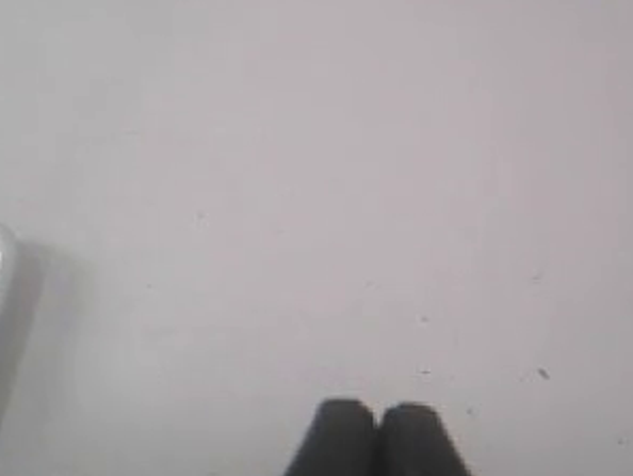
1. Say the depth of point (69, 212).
roughly 0.438 m
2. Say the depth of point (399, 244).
roughly 0.432 m
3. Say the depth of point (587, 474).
roughly 0.339 m
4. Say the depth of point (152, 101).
roughly 0.515 m
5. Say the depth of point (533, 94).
roughly 0.543 m
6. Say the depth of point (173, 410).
roughly 0.353 m
